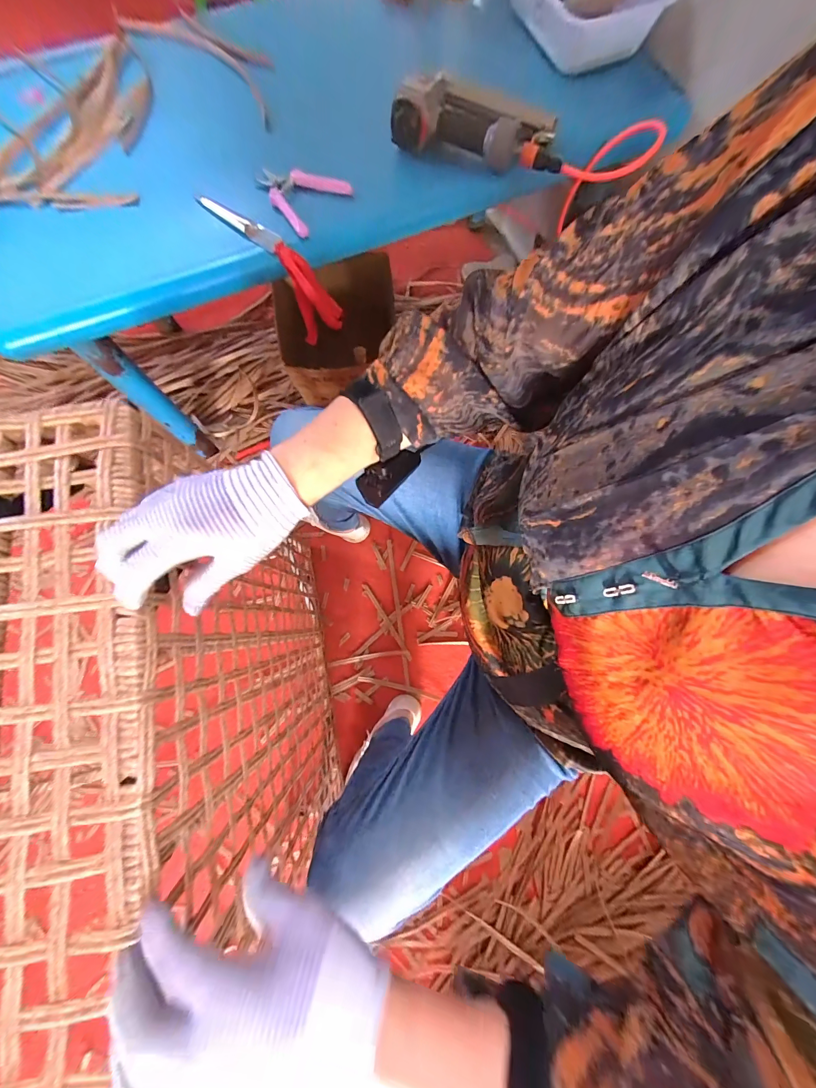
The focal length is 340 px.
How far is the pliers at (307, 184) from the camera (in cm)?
51.5
